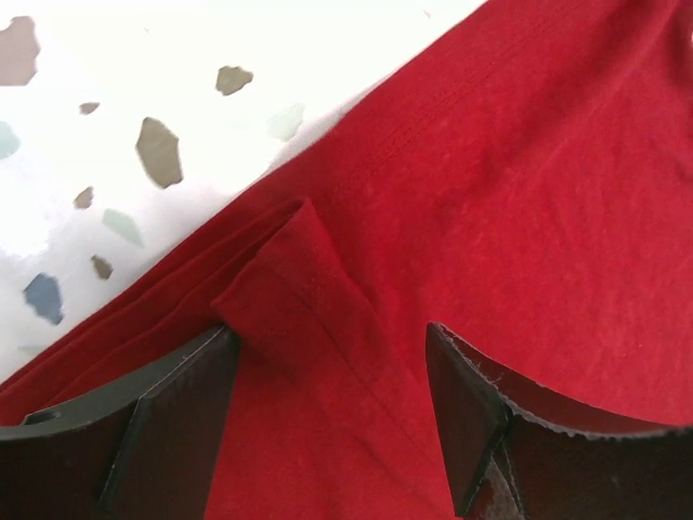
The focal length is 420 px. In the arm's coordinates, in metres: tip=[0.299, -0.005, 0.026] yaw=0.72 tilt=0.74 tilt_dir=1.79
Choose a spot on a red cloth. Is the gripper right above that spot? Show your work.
Red cloth: at (501, 197)
Where the gripper would land: (315, 320)
Error right in the image ≈ 0.091 m
Error up in the image ≈ 0.046 m
Image right, in the arm's axes = (cos(yaw), sin(yaw)) = (cos(0.72), sin(0.72)) = (0.752, 0.659)
Image up, in the arm's axes = (-sin(yaw), cos(yaw)) = (-0.659, 0.752)
Move = error right × image right + error up × image up = 0.091 × (0.752, 0.659) + 0.046 × (-0.659, 0.752) = (0.038, 0.095) m
Target = tip + move = (0.299, -0.005) + (0.038, 0.095) = (0.337, 0.090) m
Length of the move = √(0.038² + 0.095²) = 0.102 m
Lined up (within 0.02 m)? 0.102 ≥ 0.02, so no
